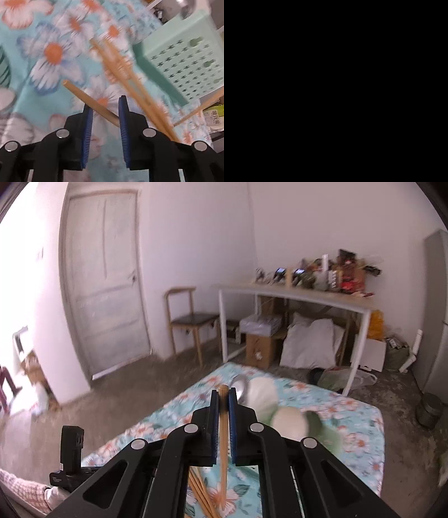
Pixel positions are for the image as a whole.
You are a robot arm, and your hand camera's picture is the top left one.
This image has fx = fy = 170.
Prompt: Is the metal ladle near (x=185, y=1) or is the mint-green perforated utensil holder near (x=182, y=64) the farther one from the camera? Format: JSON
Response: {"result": "mint-green perforated utensil holder"}

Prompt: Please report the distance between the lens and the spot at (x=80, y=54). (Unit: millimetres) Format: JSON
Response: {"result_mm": 164}

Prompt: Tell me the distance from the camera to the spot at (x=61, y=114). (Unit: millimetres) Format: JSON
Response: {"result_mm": 123}

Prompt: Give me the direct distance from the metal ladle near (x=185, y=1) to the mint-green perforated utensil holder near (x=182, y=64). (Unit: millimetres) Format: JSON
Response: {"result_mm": 107}

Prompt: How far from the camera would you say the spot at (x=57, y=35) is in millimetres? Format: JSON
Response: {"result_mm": 144}

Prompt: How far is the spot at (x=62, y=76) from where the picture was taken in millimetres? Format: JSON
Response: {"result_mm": 135}

